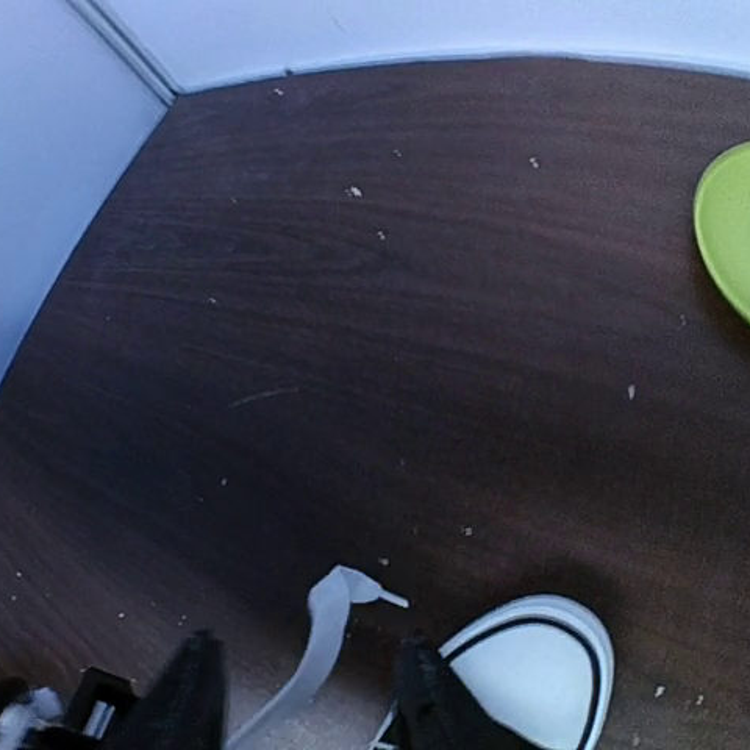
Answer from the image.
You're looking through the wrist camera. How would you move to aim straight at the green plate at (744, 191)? The alignment correction needed for the green plate in the tool frame is 26.9 cm right and 9.6 cm up.
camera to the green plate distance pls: The green plate lies at roughly 22.9 cm from the camera.
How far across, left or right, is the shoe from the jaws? The lateral shift required before the jaws line up with the shoe is 9.4 cm right.
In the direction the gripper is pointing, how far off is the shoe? Along the gripper's pointing direction, the shoe lies ahead of the fingertips by 5.4 cm.
